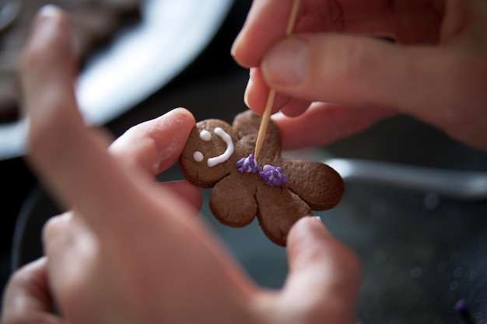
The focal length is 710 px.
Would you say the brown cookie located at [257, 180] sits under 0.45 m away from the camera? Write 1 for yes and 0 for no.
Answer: 1
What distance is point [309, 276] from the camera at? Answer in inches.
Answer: 7.1 in
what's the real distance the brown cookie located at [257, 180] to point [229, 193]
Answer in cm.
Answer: 1.1 cm
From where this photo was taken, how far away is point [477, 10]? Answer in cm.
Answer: 20.3 cm
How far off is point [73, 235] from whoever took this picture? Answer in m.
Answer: 0.187 m
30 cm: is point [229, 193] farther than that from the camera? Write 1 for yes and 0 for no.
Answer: 0
